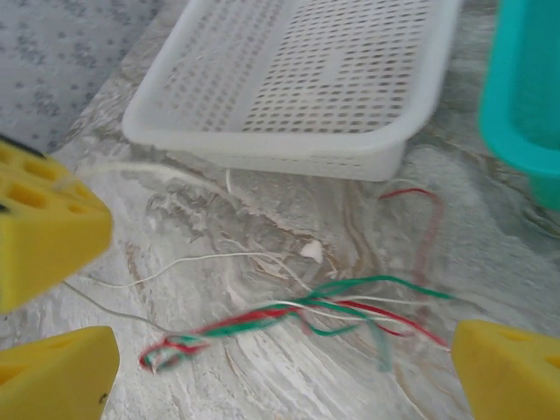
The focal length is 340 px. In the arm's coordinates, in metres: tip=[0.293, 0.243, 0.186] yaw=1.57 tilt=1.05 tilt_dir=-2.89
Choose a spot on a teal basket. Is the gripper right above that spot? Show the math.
Teal basket: pixel (520, 115)
Where the gripper would land: (389, 385)
Offset right in the picture: about 0.099 m
Offset up in the picture: about 0.105 m
Picture right, in the arm's axes = (cos(yaw), sin(yaw)) = (cos(1.57), sin(1.57)) = (0.001, 1.000)
Picture up, in the arm's axes = (-sin(yaw), cos(yaw)) = (-1.000, 0.001)
Move = offset right * picture right + offset up * picture up = 0.099 * (0.001, 1.000) + 0.105 * (-1.000, 0.001) = (-0.105, 0.099) m
Goal = tip + move = (0.293, 0.243) + (-0.105, 0.099) = (0.188, 0.342) m
Length of the move = sqrt((-0.105)^2 + 0.099^2) = 0.144 m
Lined up (within 0.02 m)? 0.144 >= 0.02, so no
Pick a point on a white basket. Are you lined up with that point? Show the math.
White basket: pixel (319, 87)
Where the gripper would land: (389, 385)
Offset right in the picture: about -0.019 m
Offset up in the picture: about 0.283 m
Picture right, in the arm's axes = (cos(yaw), sin(yaw)) = (cos(1.57), sin(1.57)) = (0.001, 1.000)
Picture up, in the arm's axes = (-sin(yaw), cos(yaw)) = (-1.000, 0.001)
Move = offset right * picture right + offset up * picture up = -0.019 * (0.001, 1.000) + 0.283 * (-1.000, 0.001) = (-0.283, -0.019) m
Goal = tip + move = (0.293, 0.243) + (-0.283, -0.019) = (0.010, 0.224) m
Length of the move = sqrt((-0.283)^2 + (-0.019)^2) = 0.284 m
Lined up (within 0.02 m)? 0.284 >= 0.02, so no
